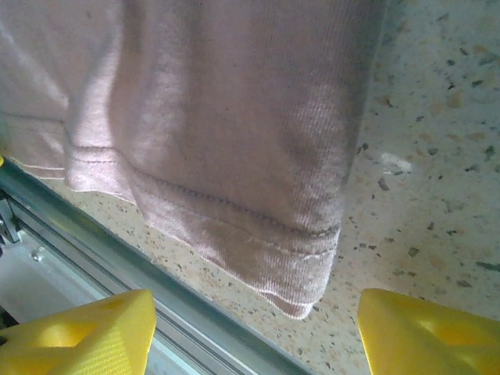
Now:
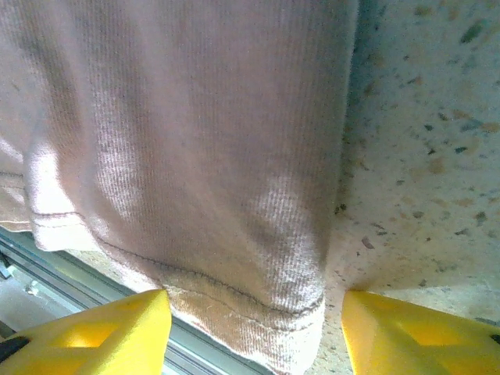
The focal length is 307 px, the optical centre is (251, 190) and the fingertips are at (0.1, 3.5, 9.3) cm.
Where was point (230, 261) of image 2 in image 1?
[258, 183]
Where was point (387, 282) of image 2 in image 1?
[397, 227]
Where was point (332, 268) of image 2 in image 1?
[347, 213]
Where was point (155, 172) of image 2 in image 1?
[202, 97]
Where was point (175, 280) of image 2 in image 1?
[200, 206]
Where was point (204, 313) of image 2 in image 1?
[223, 243]
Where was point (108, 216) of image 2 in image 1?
[150, 141]
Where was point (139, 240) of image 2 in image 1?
[173, 167]
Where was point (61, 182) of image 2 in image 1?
[107, 113]
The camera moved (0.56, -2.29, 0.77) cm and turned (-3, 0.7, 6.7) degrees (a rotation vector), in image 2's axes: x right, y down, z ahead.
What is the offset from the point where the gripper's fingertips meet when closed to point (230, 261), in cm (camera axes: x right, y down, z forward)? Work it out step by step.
Same point in image 1: (258, 183)
Lens distortion: small
Corrected for the turn = (258, 183) rotated by (3, -0.7, -6.7) degrees = (252, 166)
Shift in y = 166 - 261 = -95 px
Pixels from centre = 166 - 190 = -24 px
Depth = (focal length * move down - pixels from centre * move ahead) / shift = (307 * (-2.29) - (-24) * 0.77) / (-95) = (-703.03 - (-18.48)) / (-95) = -684.55 / (-95) = 7.2 cm
Right of the camera = (x - centre x) * depth / focal length = (230 - 251) * 7.2 / 307 = -0.5 cm
Down from the camera = (y - centre y) * depth / focal length = (261 - 190) * 7.2 / 307 = 1.7 cm
Offset = (right, down, depth) - fingertips = (-0.5, 1.7, 7.2) - (0.1, 3.5, 9.3) = (-0.6, -1.8, -2.1) cm
Is that point where the fingertips would close? no
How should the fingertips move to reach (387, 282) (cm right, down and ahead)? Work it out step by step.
Same point in image 1: (397, 227)
Lens distortion: small
Corrected for the turn = (397, 227) rotated by (3, -0.7, -6.7) degrees = (394, 194)
Shift in y = 194 - 282 = -88 px
Pixels from centre = 194 - 190 = 4 px
Depth = (focal length * move down - pixels from centre * move ahead) / shift = (307 * (-2.29) - 4 * 0.77) / (-88) = (-703.03 - 3.08) / (-88) = -706.11 / (-88) = 8.0 cm
Right of the camera = (x - centre x) * depth / focal length = (387 - 251) * 8.0 / 307 = 3.5 cm
Down from the camera = (y - centre y) * depth / focal length = (282 - 190) * 8.0 / 307 = 2.4 cm
Offset = (right, down, depth) - fingertips = (3.5, 2.4, 8.0) - (0.1, 3.5, 9.3) = (3.4, -1.1, -1.3) cm
Is that point where the fingertips would close? maybe
